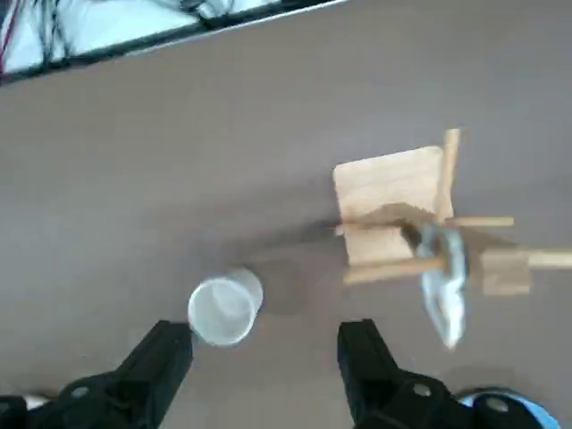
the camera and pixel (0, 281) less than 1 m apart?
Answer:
Yes
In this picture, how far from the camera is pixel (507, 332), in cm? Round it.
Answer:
51 cm
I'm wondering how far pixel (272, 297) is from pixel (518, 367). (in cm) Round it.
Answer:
39 cm
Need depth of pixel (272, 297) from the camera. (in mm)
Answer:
556 mm
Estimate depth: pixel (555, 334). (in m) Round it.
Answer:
0.51 m
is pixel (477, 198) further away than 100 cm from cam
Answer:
No
